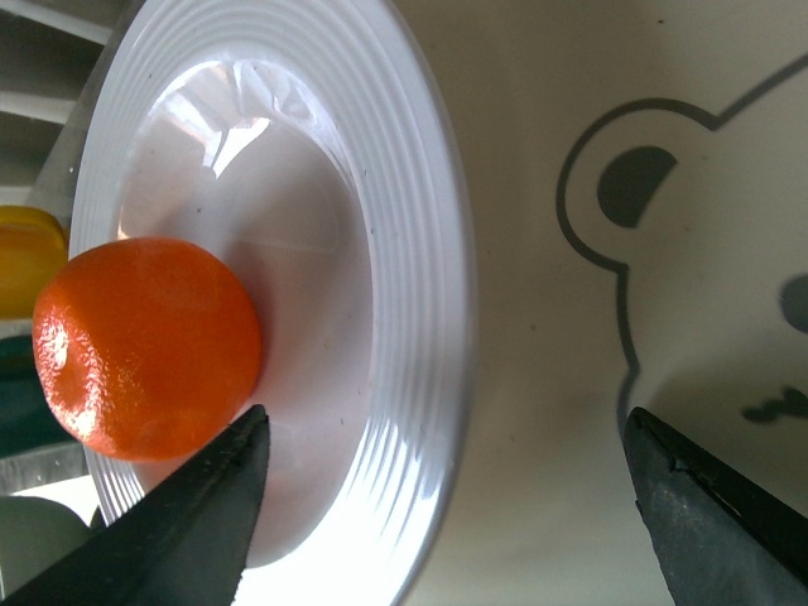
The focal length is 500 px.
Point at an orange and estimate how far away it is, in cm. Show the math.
Position in the image: (147, 331)
Opposite edges: (126, 240), (170, 457)
Size in the image = √((170 - 126)² + (457 - 240)²) = 221 px
Real size ≈ 7.0 cm
Depth = focal length · real size / size in the image = 500 · 7.0 / 221 = 15.8 cm
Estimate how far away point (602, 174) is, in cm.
10.5
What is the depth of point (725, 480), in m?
0.078
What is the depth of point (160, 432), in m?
0.154
